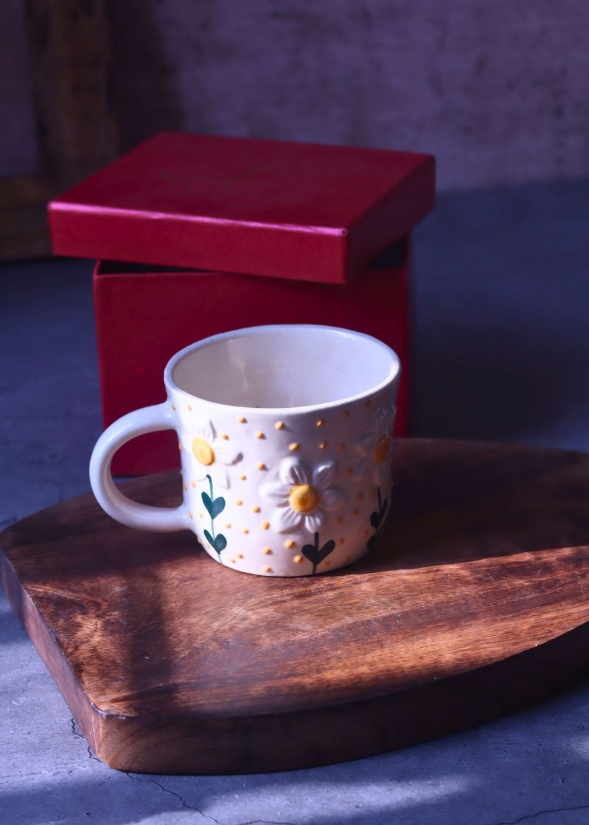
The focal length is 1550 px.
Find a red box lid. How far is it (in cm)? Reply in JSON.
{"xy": [247, 204], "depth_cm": 72.3}
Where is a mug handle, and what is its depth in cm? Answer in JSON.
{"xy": [108, 484], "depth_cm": 59.4}
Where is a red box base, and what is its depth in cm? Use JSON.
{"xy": [220, 307], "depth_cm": 71.9}
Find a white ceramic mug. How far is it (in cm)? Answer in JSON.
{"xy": [271, 448], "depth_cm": 56.1}
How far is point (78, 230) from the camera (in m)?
0.728
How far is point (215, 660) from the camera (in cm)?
54.2
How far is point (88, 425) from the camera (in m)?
0.816
